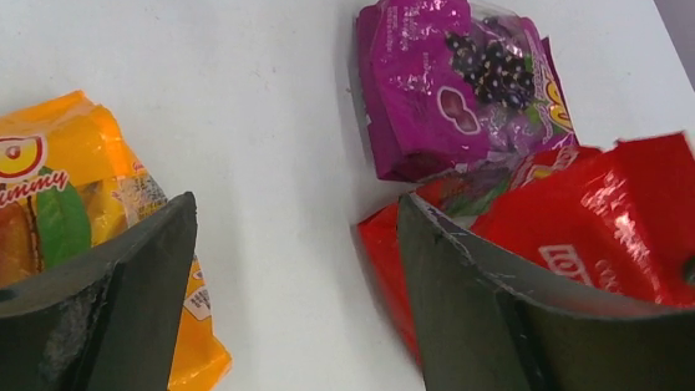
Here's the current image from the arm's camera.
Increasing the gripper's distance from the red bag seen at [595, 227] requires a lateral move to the left.
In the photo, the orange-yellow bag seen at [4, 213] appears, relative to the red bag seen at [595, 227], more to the left.
